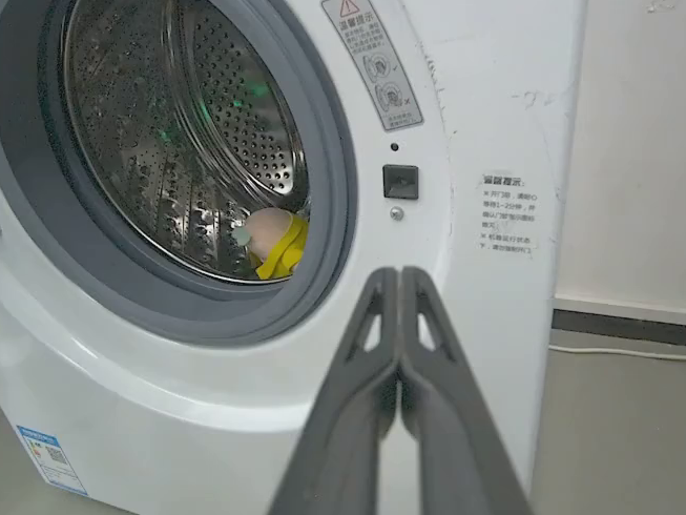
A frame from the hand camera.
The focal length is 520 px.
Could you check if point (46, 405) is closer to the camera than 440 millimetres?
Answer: No
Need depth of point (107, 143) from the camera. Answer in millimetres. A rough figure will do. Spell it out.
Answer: Five hundred forty millimetres
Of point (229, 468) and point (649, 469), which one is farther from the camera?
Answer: Point (649, 469)
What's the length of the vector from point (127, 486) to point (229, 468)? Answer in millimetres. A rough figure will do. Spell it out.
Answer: One hundred eighty-nine millimetres
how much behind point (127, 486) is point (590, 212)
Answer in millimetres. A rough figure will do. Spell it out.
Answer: One hundred sixty-seven millimetres
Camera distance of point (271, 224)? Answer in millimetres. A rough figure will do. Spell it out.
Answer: Six hundred thirteen millimetres
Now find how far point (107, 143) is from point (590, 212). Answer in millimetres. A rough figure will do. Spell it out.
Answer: Six hundred eighty-seven millimetres
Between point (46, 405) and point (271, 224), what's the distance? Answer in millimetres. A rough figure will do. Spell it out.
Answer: Three hundred twenty-three millimetres
